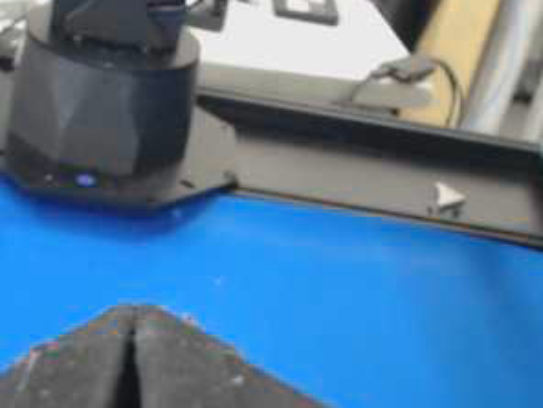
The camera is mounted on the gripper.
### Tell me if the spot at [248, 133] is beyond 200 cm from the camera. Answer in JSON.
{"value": false}

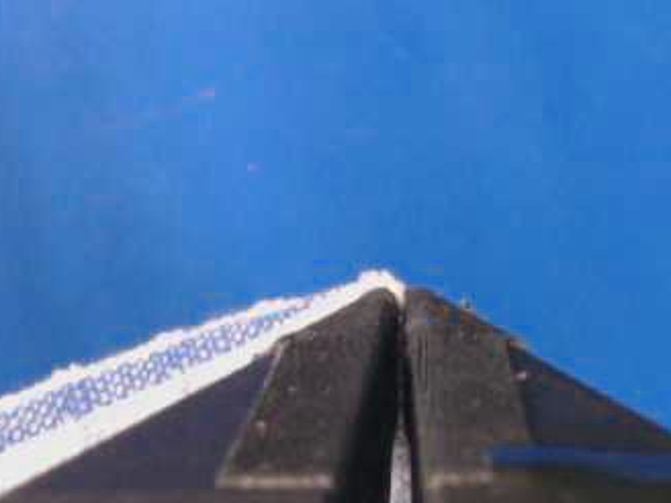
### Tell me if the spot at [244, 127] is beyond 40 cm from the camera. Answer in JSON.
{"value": false}

